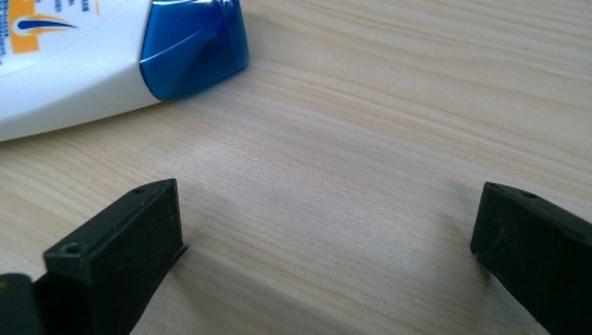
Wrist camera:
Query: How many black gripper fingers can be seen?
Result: Two.
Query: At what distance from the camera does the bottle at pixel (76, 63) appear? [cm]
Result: 9.2 cm
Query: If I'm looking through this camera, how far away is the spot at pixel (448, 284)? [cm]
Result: 9.1 cm
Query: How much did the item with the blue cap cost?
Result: Can't tell from the photo.
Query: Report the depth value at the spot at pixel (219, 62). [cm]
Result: 11.2 cm
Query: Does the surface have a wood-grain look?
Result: Yes, it does.
